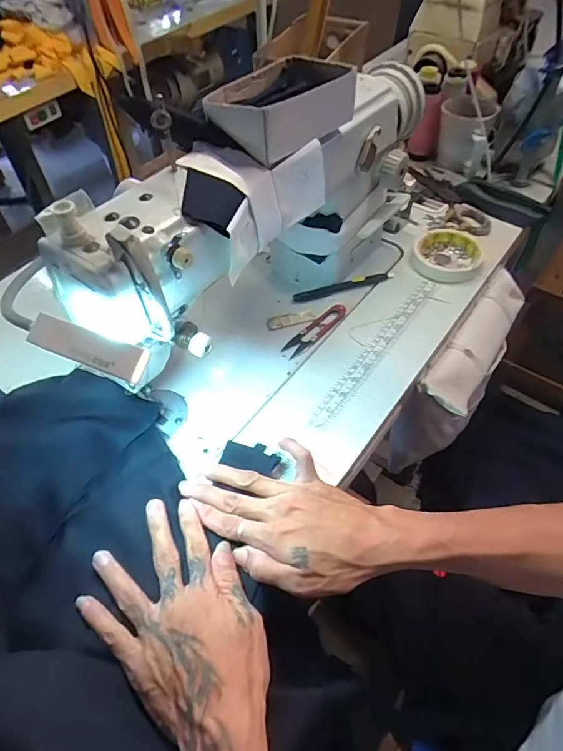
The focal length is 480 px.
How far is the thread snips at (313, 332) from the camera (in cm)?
58.8
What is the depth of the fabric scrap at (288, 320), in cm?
60.2
